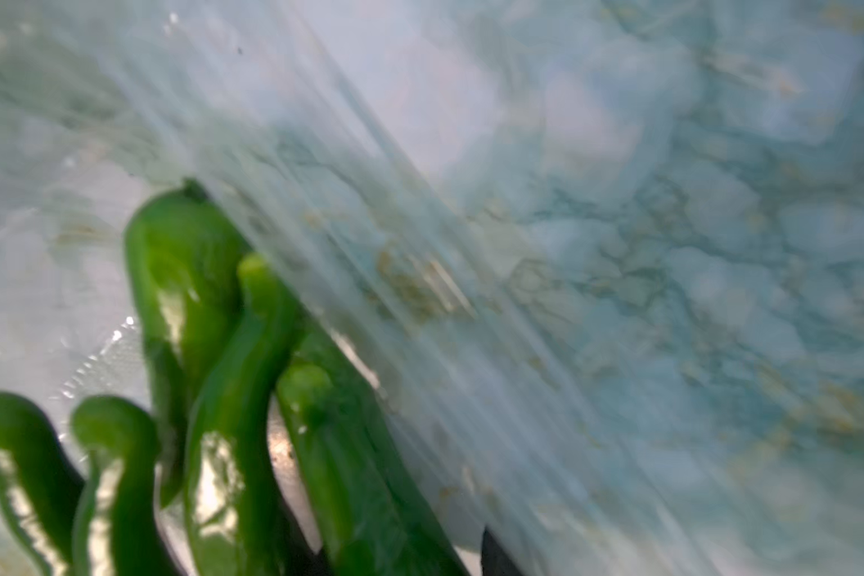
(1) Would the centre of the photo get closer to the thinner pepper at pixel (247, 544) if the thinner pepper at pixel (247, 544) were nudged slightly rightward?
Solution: yes
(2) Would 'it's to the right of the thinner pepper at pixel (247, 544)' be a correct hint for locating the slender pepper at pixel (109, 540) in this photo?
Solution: no
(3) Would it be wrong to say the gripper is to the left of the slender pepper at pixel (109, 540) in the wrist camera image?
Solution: yes
